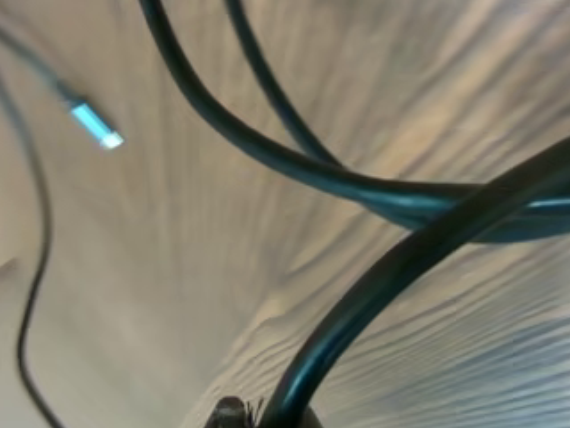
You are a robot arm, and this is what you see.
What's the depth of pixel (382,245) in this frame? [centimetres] 20 centimetres
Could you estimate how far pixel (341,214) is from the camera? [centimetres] 21 centimetres
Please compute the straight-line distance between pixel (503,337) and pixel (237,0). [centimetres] 14 centimetres
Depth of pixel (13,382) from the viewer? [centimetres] 91 centimetres
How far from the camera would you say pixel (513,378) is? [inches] 8 inches
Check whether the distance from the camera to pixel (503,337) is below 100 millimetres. No
